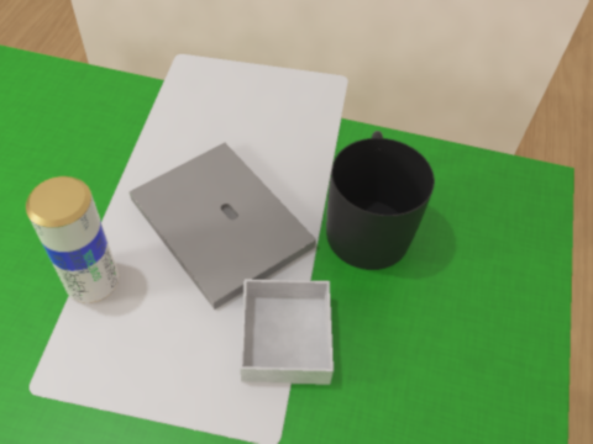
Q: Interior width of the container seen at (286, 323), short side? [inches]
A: About 3.0in.
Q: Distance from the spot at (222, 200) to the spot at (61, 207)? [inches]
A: About 7.8in.
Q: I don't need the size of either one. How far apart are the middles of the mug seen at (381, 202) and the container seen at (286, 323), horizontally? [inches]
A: About 5.8in.
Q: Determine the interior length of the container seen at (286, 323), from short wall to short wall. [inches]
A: About 3.3in.
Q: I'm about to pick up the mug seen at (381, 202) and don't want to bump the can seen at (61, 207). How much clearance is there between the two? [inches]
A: About 8.3in.
